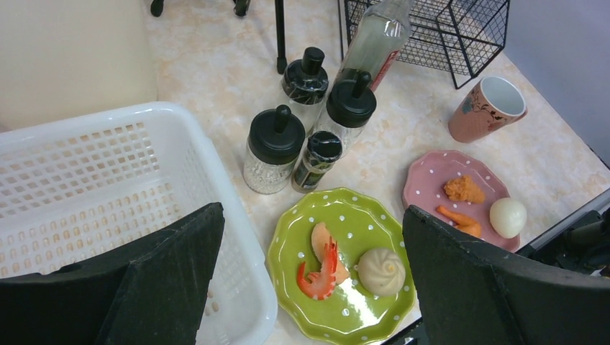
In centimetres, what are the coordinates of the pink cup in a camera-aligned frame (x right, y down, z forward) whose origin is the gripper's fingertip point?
(27.6, -11.7, 31.7)
